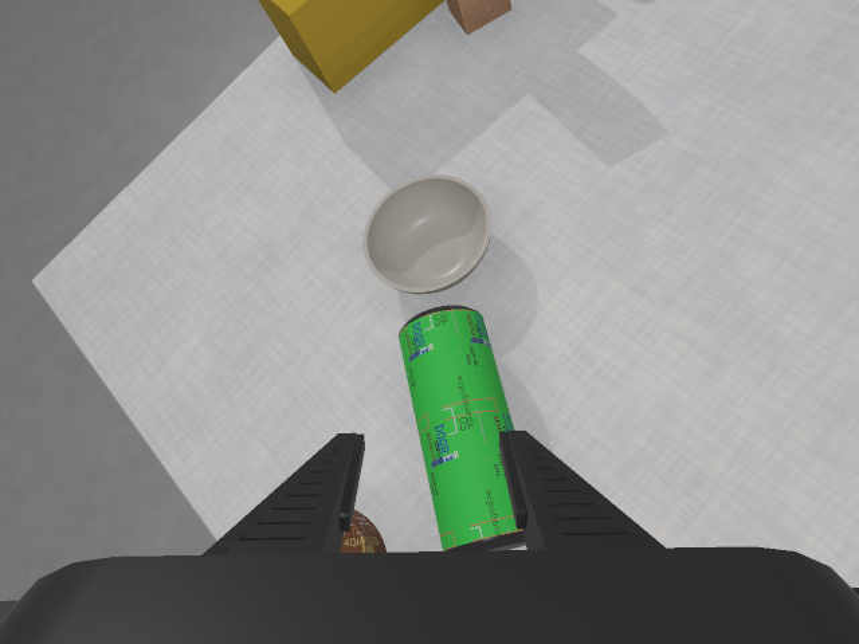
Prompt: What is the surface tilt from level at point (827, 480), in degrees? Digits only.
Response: 0

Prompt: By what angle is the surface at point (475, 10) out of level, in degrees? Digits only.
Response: 90

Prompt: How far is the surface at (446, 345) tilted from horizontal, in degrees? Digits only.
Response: 11

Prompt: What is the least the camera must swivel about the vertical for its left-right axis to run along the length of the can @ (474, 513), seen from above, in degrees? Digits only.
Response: 78

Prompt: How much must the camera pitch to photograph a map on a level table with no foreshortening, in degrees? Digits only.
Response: 27

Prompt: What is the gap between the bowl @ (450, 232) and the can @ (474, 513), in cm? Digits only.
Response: 2.2

